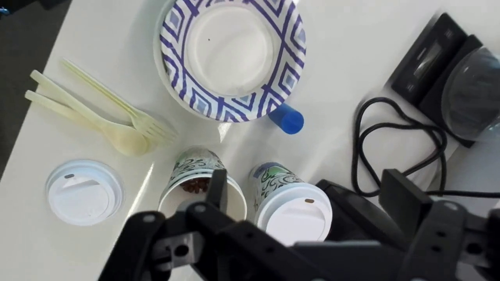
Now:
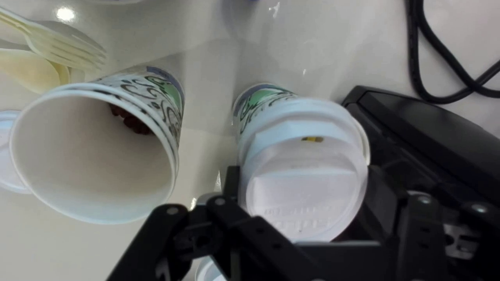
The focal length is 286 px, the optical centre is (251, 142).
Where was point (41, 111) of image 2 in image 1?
[183, 181]
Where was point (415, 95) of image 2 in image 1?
[353, 189]
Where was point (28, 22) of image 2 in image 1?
[138, 110]
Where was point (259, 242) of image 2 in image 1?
on the gripper
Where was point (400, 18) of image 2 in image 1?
[350, 146]
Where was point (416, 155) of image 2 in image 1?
[359, 228]
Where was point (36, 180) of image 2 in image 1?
hidden
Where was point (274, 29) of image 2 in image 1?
[283, 139]
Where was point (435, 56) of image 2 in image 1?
[365, 169]
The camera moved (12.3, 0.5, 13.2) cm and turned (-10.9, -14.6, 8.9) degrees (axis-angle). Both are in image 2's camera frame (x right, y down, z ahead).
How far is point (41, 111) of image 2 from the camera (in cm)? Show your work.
Match in image 1: (183, 181)
Lens distortion: small
With the camera's turn undone = (183, 181) rotated by (10.9, 14.6, -8.9) degrees = (260, 130)
Shift in x = 260 − 41 = 219 px
Pixels from centre = 260 − 251 = 9 px
Depth = (focal length × move right − pixels from centre × move ahead) ÷ shift = (286 × 12.3 − 9 × 13.2) ÷ 219 = (3517.8 − 118.8) ÷ 219 = 3399 ÷ 219 = 15.5 cm
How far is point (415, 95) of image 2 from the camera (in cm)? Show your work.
Match in image 1: (353, 189)
Lens distortion: small
With the camera's turn undone = (353, 189) rotated by (10.9, 14.6, -8.9) degrees = (447, 112)
Shift in x = 447 − 415 = 32 px
Pixels from centre = 447 − 251 = 196 px
Depth = (focal length × move right − pixels from centre × move ahead) ÷ shift = (286 × 12.3 − 196 × 13.2) ÷ 32 = (3517.8 − 2587.2) ÷ 32 = 930.6 ÷ 32 = 29.1 cm
